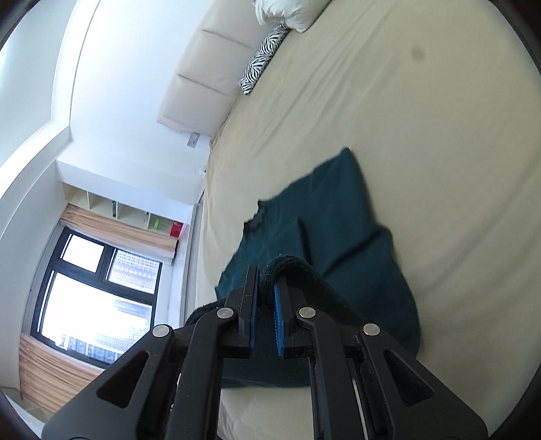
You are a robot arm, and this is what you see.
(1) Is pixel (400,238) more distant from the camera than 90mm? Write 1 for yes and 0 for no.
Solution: 1
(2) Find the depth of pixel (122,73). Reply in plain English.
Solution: It's roughly 1094mm from the lens.
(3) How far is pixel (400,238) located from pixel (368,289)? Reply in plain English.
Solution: I get 56mm.
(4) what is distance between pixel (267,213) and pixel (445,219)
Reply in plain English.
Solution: Somewhere around 309mm.
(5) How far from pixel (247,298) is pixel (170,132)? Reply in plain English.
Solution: About 1950mm apart.
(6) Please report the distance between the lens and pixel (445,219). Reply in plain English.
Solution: Around 130mm.
